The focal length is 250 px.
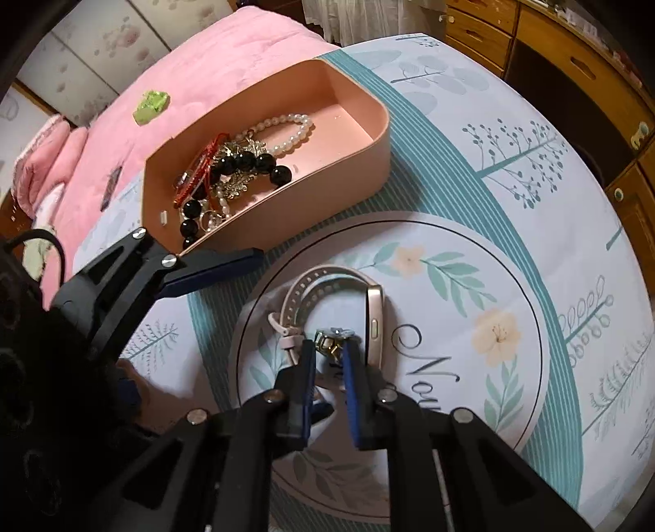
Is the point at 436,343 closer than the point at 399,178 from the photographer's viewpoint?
Yes

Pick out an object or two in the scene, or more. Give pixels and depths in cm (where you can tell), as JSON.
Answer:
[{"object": "pink quilt", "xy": [205, 66]}, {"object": "box", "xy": [360, 164], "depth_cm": 11.9}, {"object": "pearl bracelet", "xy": [293, 131]}, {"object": "tree-print cloth", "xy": [512, 135], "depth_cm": 13.9}, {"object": "pink-strapped smartwatch", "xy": [371, 323], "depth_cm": 12.1}, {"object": "round floral mat", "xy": [471, 287], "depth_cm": 12.7}]

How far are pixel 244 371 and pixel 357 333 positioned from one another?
0.251 feet

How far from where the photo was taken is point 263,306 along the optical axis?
0.504ft

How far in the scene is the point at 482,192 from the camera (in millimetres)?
137

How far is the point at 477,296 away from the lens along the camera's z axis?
125 mm

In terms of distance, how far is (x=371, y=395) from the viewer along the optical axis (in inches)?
3.19

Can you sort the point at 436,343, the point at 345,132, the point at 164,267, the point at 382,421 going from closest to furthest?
the point at 382,421 < the point at 164,267 < the point at 436,343 < the point at 345,132

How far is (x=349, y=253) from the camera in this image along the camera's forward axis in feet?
0.49

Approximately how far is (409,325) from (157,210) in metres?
0.20

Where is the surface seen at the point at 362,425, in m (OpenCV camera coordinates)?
(0.011, 0.046, 0.070)

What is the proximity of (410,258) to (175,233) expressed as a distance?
0.17 meters

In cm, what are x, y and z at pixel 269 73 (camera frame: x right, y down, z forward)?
(-13.7, -47.8, 41.5)

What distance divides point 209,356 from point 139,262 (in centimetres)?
8.2

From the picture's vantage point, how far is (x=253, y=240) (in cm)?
14.1

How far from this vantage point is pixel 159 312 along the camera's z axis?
0.17 metres

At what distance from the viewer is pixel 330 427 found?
0.13 metres

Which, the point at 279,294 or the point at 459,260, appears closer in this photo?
the point at 459,260
